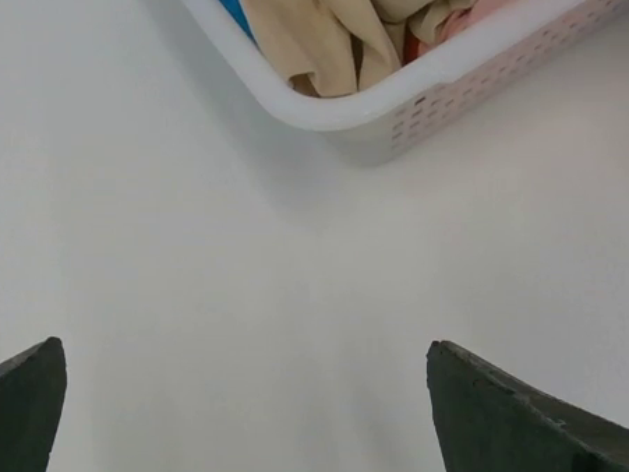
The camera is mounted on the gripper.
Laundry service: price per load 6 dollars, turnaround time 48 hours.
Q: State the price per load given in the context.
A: The price per load is 6 dollars.
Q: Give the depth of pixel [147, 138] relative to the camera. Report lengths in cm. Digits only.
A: 39.1
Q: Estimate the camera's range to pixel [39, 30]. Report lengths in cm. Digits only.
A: 46.1
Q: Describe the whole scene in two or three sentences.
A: A white plastic basket with small holes in its side sits at the top of a plain, pale surface, holding crumpled fabric in beige, pink and other colours. Two dark gripper fingers reach in from the lower corners. The surface between them is empty.
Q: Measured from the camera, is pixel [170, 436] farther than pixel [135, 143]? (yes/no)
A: No
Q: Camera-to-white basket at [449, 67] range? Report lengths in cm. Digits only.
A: 23.7
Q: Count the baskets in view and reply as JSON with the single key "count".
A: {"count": 1}
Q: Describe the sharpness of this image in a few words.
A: Slightly soft, with little fine detail
